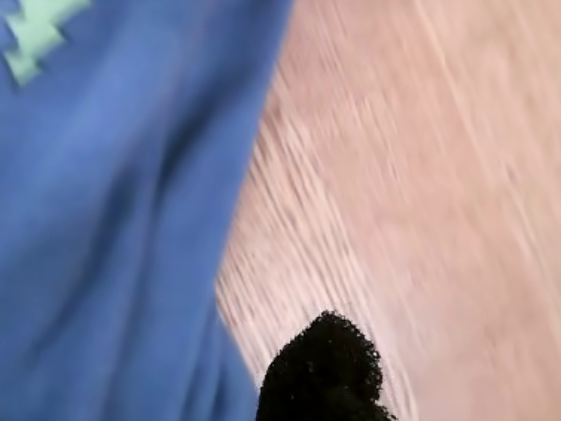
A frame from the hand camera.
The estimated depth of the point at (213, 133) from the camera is 16.6cm.
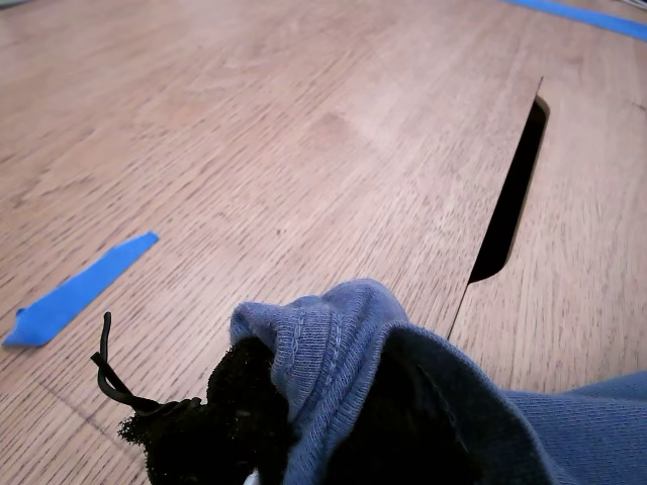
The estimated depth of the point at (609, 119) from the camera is 25.2cm.
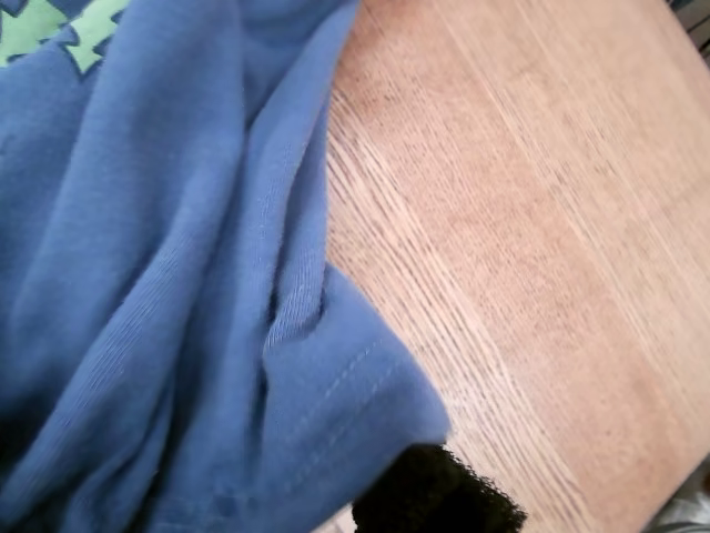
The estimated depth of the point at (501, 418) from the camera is 16.8cm.
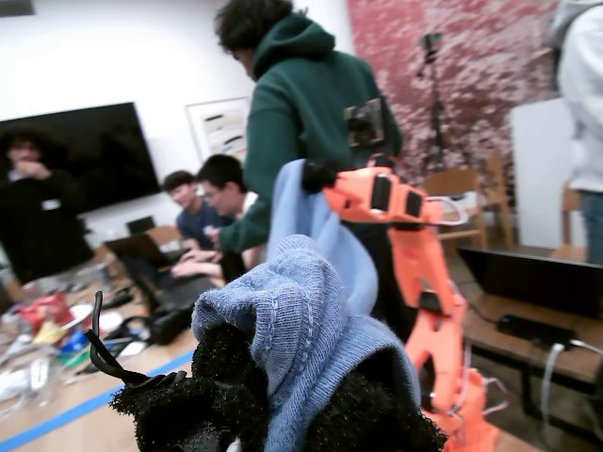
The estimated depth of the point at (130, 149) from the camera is 247.6cm.
